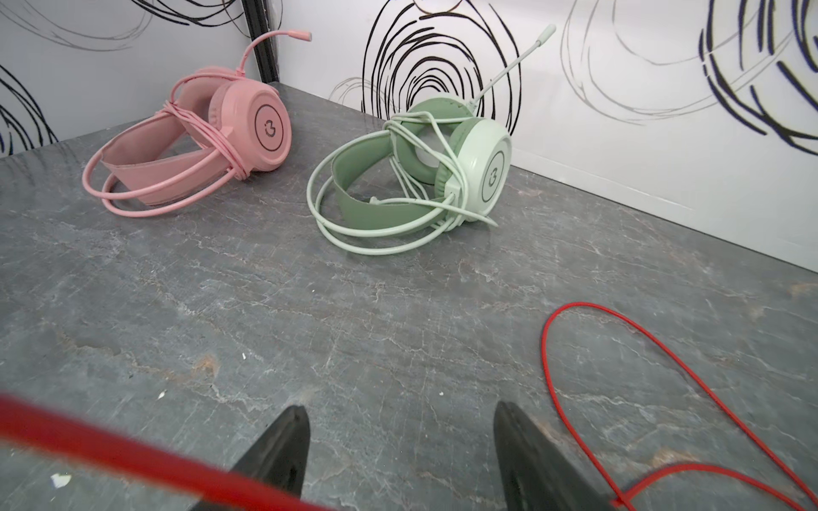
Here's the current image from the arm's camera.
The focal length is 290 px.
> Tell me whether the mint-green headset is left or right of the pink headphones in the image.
right
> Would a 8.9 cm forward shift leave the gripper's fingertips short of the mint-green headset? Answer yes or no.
Yes
